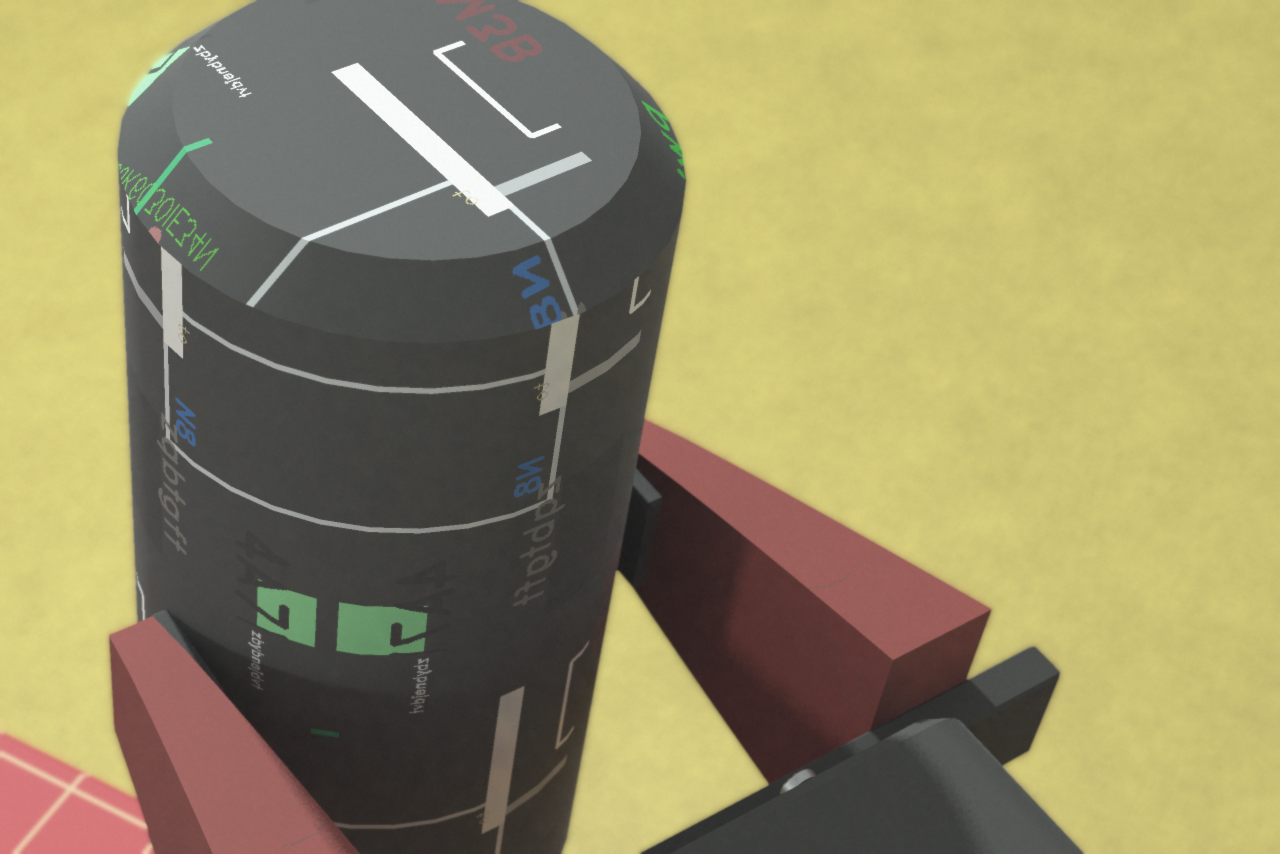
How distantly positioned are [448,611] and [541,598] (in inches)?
0.51

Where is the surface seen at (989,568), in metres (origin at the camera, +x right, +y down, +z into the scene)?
(0.274, 0.111, 1.760)

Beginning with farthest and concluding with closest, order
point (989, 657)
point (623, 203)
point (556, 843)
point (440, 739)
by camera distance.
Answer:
point (989, 657) > point (556, 843) > point (440, 739) > point (623, 203)

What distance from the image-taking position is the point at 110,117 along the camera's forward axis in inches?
87.25

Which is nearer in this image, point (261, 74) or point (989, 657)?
point (261, 74)

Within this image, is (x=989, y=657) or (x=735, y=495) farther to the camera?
(x=989, y=657)

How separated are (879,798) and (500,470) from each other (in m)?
0.058

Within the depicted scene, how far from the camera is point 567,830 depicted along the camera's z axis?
0.331 m

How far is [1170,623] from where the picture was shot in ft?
5.619

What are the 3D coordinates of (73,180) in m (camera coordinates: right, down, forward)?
(-0.543, -0.236, 2.152)

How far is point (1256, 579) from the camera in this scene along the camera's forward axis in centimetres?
173.8

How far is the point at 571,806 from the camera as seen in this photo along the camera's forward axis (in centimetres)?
32.6

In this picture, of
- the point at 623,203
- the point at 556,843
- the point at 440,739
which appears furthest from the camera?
the point at 556,843

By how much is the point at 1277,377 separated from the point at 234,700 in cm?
171.3

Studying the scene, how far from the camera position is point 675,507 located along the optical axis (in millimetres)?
299

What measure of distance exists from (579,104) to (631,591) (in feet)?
4.986

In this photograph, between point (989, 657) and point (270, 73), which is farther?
point (989, 657)

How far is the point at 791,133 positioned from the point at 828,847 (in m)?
1.922

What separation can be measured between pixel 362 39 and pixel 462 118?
0.018 metres

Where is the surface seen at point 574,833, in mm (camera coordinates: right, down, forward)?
(-47, 292, 1612)

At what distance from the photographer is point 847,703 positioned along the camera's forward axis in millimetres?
281

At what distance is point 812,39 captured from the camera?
2241mm

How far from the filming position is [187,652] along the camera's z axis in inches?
10.71
